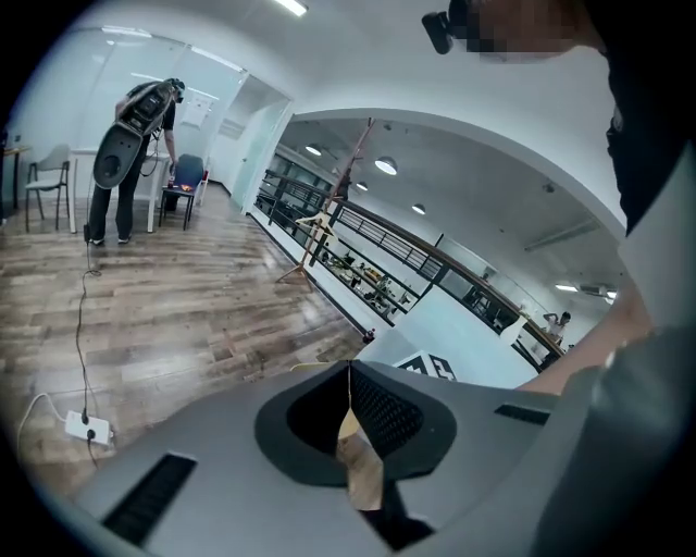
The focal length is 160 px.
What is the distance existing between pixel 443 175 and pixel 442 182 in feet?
1.346

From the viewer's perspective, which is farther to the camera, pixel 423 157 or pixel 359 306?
pixel 423 157

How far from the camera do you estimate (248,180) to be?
2563mm

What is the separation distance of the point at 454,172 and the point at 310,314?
5.202m

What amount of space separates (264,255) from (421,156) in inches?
191.86

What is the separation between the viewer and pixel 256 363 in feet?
2.570

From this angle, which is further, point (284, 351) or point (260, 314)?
point (260, 314)

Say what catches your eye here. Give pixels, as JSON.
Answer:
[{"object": "person", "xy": [126, 199]}]

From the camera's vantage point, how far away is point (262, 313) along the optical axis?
1116 mm

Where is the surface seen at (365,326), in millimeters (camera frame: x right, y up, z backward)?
(170, -440, -1501)

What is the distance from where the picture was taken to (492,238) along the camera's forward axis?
15.315 feet

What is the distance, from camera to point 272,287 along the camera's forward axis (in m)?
1.428

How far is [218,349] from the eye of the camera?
2.364 ft

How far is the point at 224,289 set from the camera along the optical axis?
110.0 cm

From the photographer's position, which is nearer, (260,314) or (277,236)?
(260,314)

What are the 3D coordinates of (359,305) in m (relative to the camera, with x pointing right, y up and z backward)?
(0.122, -0.266, -1.713)

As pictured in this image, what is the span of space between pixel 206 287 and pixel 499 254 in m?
7.506

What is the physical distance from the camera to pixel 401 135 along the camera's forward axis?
3348 mm
